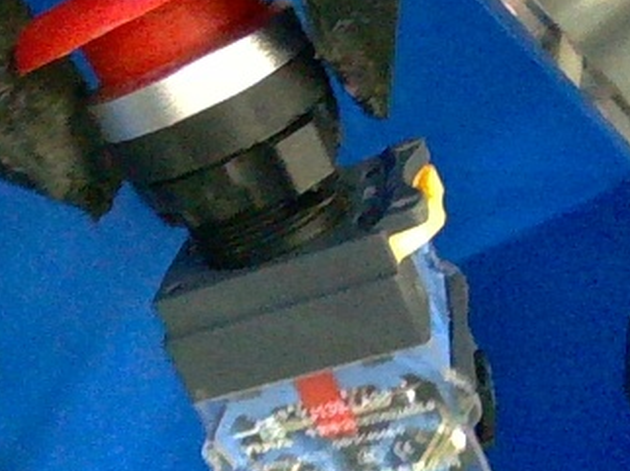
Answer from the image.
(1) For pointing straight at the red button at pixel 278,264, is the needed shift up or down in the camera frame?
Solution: Up
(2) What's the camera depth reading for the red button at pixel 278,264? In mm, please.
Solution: ~91 mm
